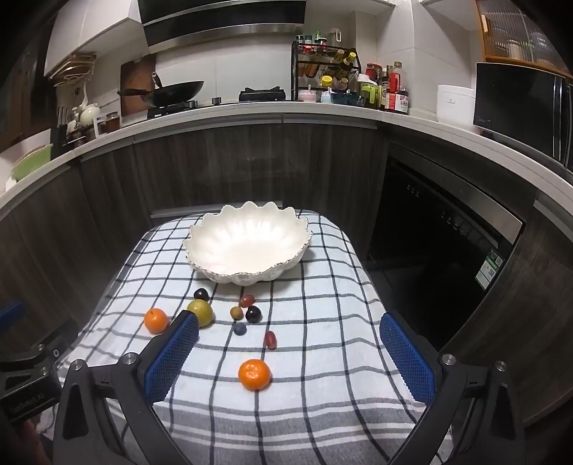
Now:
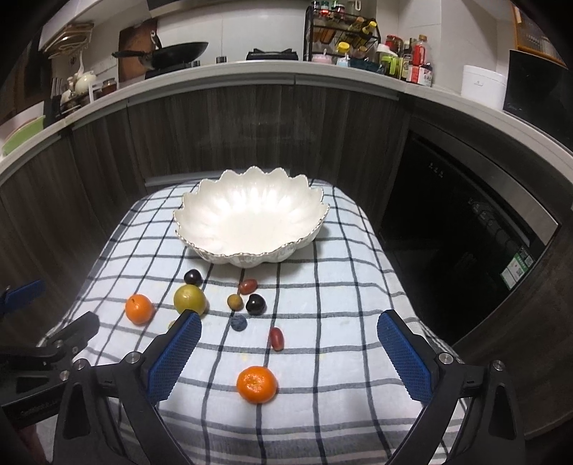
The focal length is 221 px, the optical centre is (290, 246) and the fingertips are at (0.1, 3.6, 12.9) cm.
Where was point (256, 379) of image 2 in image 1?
[253, 367]
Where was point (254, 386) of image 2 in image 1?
[252, 373]
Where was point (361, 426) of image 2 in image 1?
[341, 405]
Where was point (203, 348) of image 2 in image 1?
[211, 349]
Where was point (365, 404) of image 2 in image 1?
[344, 388]
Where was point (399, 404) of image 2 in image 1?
[373, 386]
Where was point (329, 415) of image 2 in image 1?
[315, 398]
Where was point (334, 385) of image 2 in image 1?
[318, 374]
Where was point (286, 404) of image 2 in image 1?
[279, 390]
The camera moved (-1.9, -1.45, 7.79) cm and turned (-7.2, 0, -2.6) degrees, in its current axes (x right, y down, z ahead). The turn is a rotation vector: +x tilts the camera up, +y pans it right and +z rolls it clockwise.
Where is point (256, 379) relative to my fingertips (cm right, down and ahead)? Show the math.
Match in image 1: (253, 367)
Lens distortion: large, but it has little effect on this depth
Without the rotation = (253, 367) rotated by (7.2, 0, 2.6) degrees = (251, 331)
Parallax in y = 331 − 379 = -48 px
Pixels from centre = 331 − 246 = 85 px
Depth = (focal length × move down − pixels from centre × move ahead) / parallax = (221 × (-1.45) − 85 × 7.79) / (-48) = (-320.45 − 662.15) / (-48) = -982.6 / (-48) = 20.5 cm
Right of the camera ≈ -3.6 cm
Down from the camera ≈ 14.3 cm
From the fingertips = (right, down, depth) − fingertips = (-3.6, 14.3, 20.5) − (0.1, 3.6, 12.9) = (-3.7, 10.7, 7.6) cm
Between the fingers? no
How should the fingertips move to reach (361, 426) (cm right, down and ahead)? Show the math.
Match in image 1: (341, 405)
Lens distortion: too large to triangulate
Depth ≈ 16.6 cm
Right of the camera ≈ 7.5 cm
Down from the camera ≈ 19.0 cm
From the fingertips = (right, down, depth) − fingertips = (7.5, 19.0, 16.6) − (0.1, 3.6, 12.9) = (7.4, 15.4, 3.7) cm
Between the fingers? no
